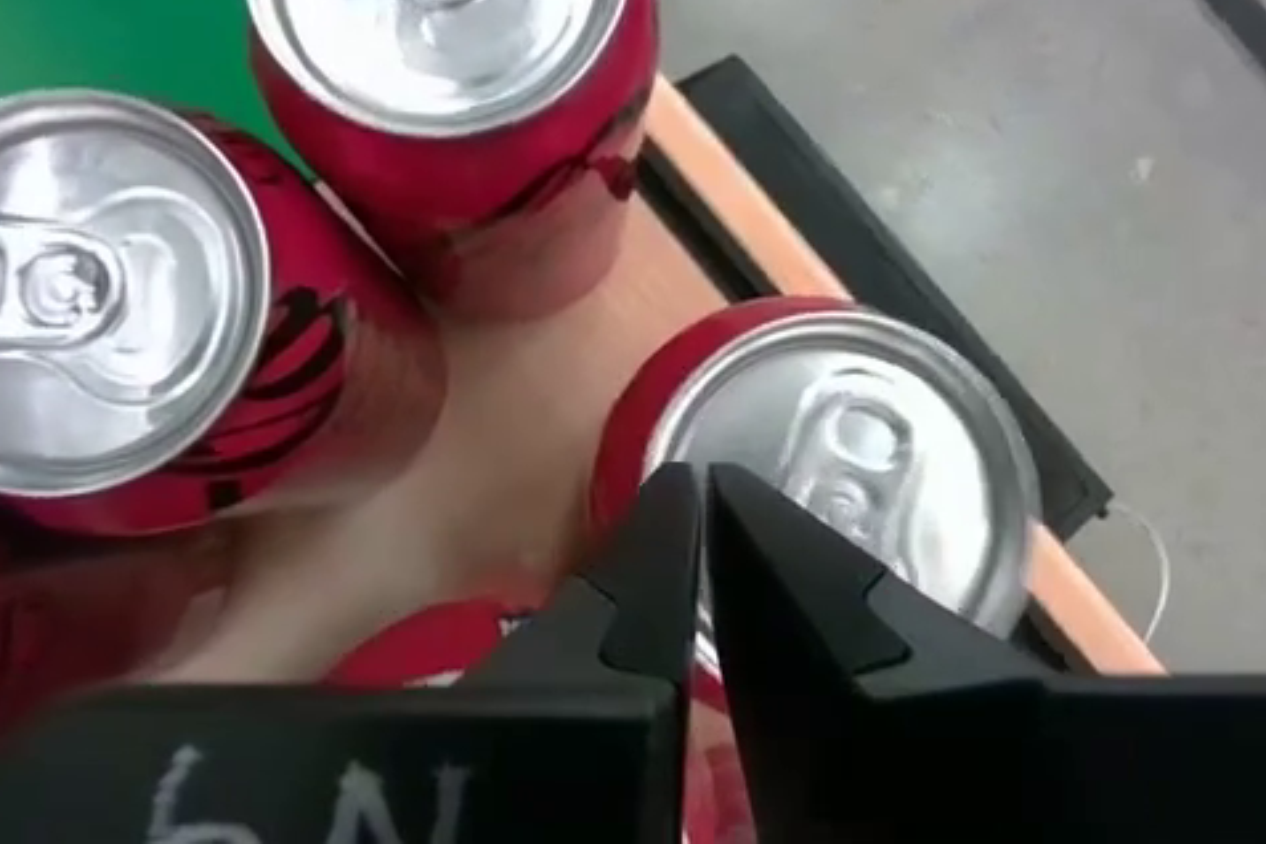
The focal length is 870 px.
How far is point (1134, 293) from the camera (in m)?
1.190
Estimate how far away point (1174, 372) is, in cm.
117.7
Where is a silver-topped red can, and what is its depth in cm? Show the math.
Pixel: (808, 391)
Endpoints: (625, 391), (1036, 497)
Apparent size = sqrt((1036 - 625)**2 + (497 - 391)**2) = 424 px
True size ~ 6.0 cm
Depth = focal length * true size / apparent size = 870 * 6.0 / 424 = 12.3 cm
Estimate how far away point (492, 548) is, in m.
0.231
